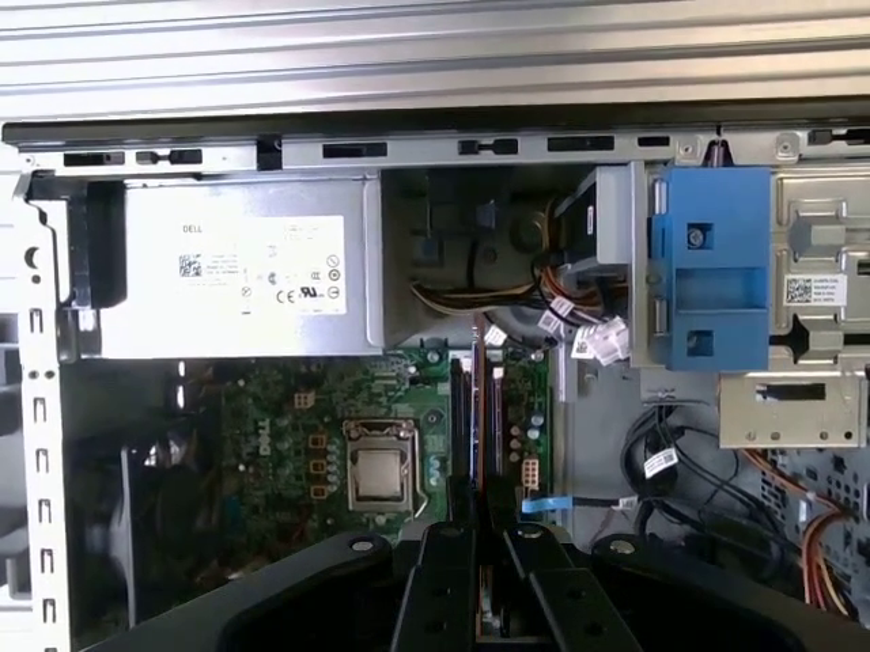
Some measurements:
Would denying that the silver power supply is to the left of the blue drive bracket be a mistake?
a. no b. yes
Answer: b
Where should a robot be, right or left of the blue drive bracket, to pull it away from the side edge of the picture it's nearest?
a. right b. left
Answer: b
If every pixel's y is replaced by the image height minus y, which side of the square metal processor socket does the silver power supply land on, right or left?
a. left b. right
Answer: a
